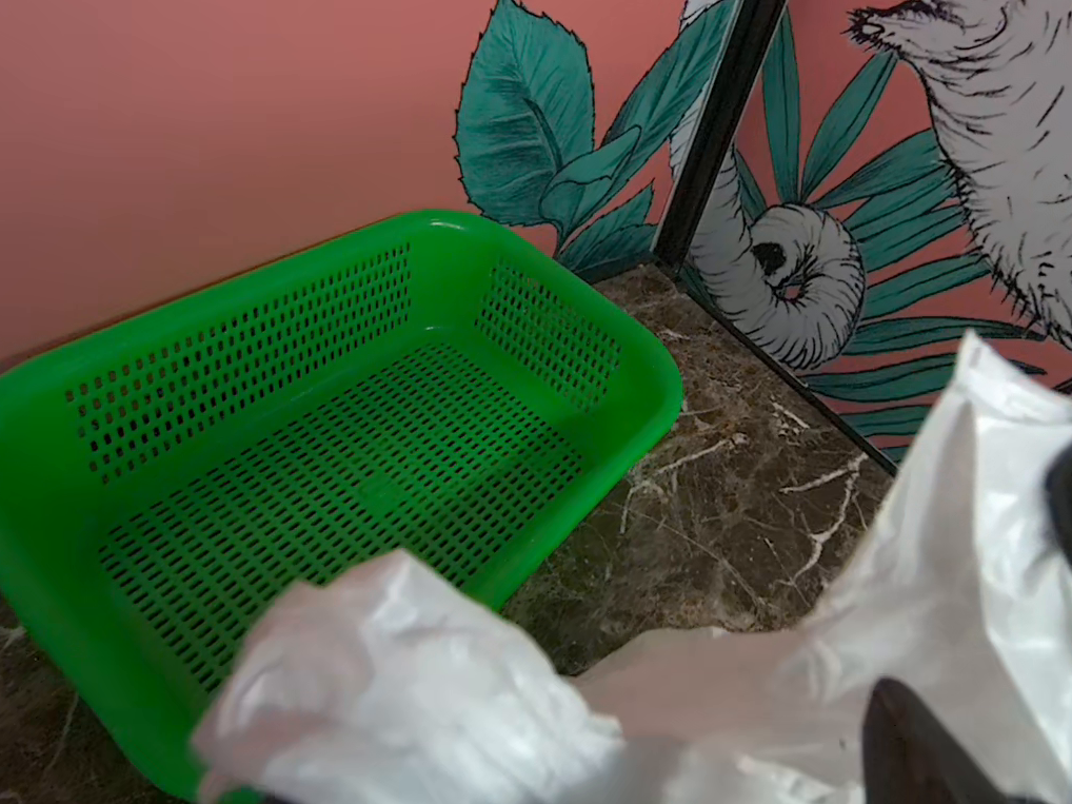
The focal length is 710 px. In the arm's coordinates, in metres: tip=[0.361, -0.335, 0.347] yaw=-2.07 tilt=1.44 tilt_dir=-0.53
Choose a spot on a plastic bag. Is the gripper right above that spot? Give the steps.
Plastic bag: at (485, 787)
Spot straight below the gripper: (617, 715)
Offset right in the picture: about -0.017 m
Offset up in the picture: about -0.011 m
Picture right, in the arm's axes = (cos(yaw), sin(yaw)) = (cos(-2.07), sin(-2.07)) = (-0.479, -0.878)
Picture up, in the arm's axes = (-sin(yaw), cos(yaw)) = (0.878, -0.479)
Move = offset right * picture right + offset up * picture up = -0.017 * (-0.479, -0.878) + (-0.011) * (0.878, -0.479) = (-0.002, 0.020) m
Target = tip + move = (0.361, -0.335) + (-0.002, 0.020) = (0.359, -0.315) m
Length of the move = sqrt((-0.002)^2 + 0.020^2) = 0.02010 m
Lined up (within 0.02 m)? 0.02010 >= 0.02, so no
